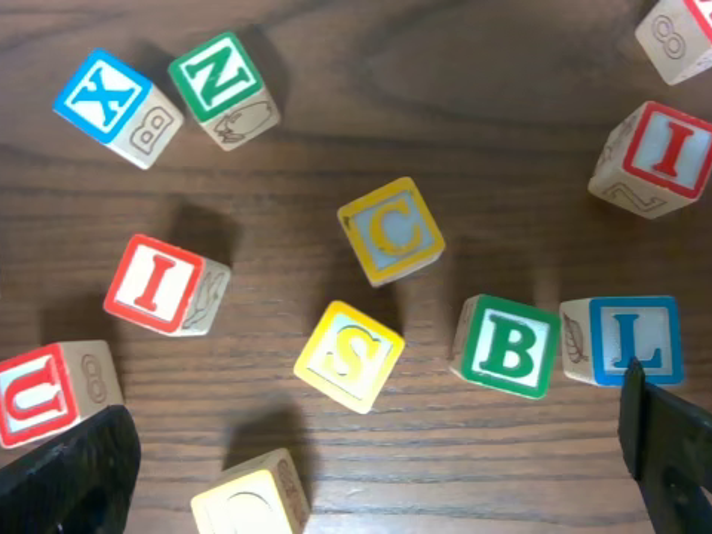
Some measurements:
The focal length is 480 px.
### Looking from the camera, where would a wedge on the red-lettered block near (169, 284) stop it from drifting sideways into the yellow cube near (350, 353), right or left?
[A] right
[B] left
[A] right

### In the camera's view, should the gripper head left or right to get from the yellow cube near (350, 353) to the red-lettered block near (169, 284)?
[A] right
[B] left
[B] left

